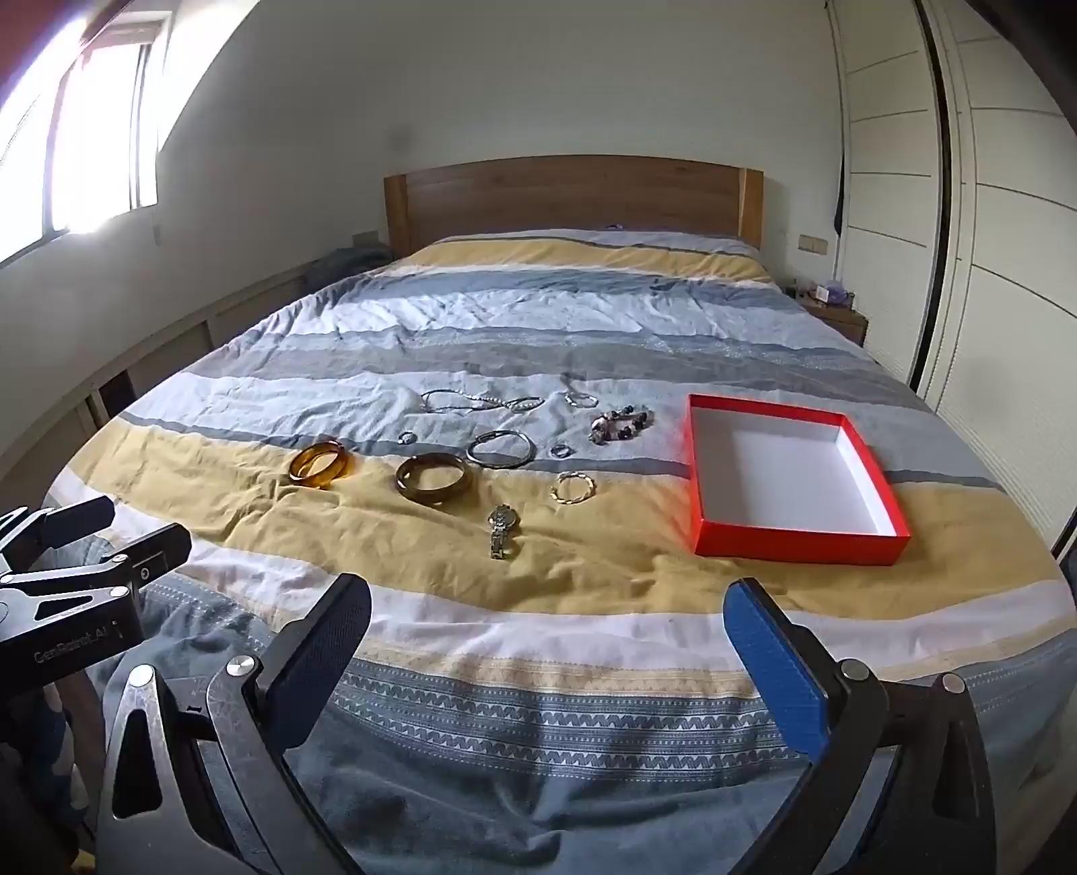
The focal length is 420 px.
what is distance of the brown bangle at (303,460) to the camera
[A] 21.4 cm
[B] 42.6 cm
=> B
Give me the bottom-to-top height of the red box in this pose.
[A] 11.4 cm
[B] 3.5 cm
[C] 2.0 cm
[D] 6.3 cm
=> B
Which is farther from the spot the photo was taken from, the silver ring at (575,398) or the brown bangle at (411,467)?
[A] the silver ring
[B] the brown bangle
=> A
